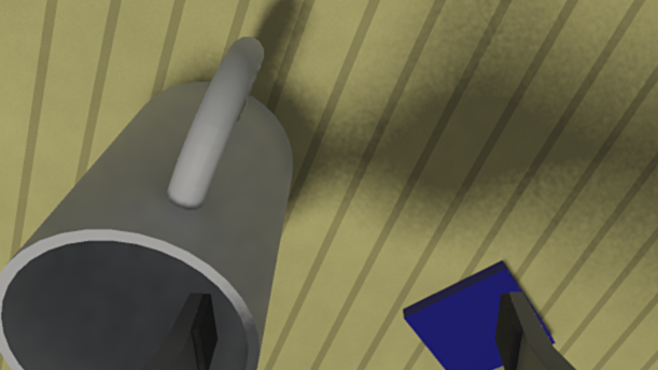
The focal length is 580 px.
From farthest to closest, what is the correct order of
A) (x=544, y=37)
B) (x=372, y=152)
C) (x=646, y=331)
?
(x=646, y=331), (x=372, y=152), (x=544, y=37)

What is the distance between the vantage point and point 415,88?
0.23 m

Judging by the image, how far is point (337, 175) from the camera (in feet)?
0.81

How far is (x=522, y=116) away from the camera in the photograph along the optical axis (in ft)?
0.76

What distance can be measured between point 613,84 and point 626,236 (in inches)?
2.90

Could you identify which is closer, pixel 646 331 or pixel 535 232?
pixel 535 232

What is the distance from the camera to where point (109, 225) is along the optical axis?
136 mm

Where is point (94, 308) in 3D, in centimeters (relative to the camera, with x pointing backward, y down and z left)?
(-19.1, 4.1, 7.8)

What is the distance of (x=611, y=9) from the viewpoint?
210mm

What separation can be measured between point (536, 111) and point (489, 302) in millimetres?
93

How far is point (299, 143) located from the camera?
0.787 feet

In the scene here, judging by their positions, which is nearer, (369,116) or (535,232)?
(369,116)

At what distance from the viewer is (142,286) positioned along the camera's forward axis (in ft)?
0.70

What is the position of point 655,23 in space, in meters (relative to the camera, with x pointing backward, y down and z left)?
(-0.212, -0.060, -0.120)

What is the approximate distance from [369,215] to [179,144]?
10.5cm

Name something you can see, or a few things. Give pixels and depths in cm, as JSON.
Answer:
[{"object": "mug", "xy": [134, 201], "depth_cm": 14.6}, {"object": "tile", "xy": [465, 321], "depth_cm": 27.4}]

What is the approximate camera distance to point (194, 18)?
216 mm

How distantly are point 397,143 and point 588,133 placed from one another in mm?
77
